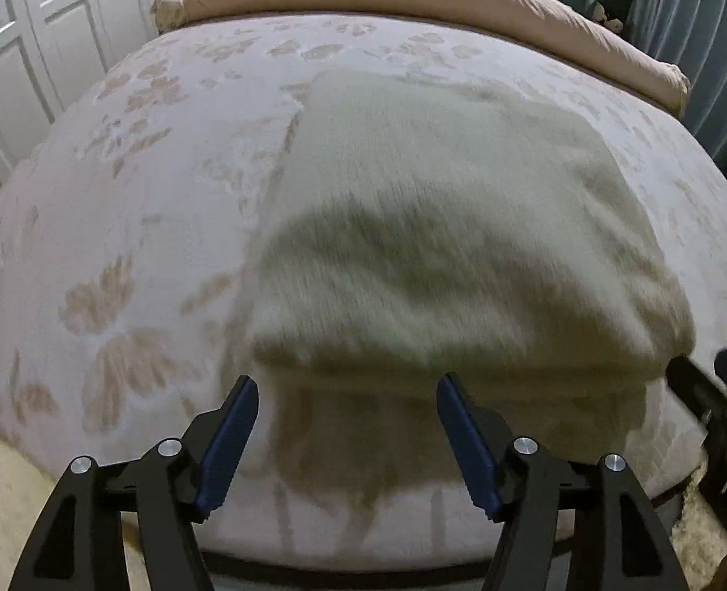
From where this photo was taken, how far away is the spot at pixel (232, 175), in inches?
8.9 in.
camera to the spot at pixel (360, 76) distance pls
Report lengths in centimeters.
19.6 cm.
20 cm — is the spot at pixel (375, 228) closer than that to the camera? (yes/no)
Yes.
